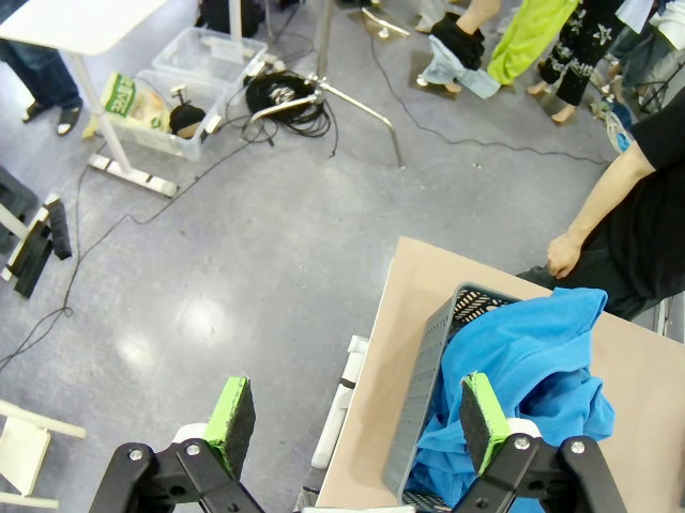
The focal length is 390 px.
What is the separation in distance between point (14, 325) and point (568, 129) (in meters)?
3.196

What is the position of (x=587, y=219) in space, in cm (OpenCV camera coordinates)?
(54.7, -8.2, 75.4)

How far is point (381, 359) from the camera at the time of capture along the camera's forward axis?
22.09 inches

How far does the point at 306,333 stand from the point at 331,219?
489mm

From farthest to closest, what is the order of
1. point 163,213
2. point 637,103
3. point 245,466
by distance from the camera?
point 637,103 > point 163,213 > point 245,466

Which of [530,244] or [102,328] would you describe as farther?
[530,244]

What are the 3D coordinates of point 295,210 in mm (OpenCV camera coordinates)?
(-199, -192, 1605)

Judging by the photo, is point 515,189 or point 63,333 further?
point 515,189

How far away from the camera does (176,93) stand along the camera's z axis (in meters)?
1.594

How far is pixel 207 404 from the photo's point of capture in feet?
4.149

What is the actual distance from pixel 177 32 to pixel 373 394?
8.200 ft

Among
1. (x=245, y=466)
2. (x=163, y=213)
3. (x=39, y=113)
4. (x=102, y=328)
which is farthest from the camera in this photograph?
(x=39, y=113)

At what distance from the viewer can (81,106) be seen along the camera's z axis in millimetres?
1682

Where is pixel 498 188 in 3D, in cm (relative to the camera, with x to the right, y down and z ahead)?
(76.7, -33.5, 181.3)

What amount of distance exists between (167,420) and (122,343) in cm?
34.1

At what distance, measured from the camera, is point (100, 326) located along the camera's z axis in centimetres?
130.1

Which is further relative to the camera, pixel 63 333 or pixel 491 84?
pixel 491 84

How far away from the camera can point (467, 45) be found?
5.473ft

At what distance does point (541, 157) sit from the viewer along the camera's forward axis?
1.957 m

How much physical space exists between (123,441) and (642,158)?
175.3 cm

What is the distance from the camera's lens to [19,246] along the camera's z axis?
51.21 inches

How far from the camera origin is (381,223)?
1635 mm

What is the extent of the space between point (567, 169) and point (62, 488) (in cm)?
294.5
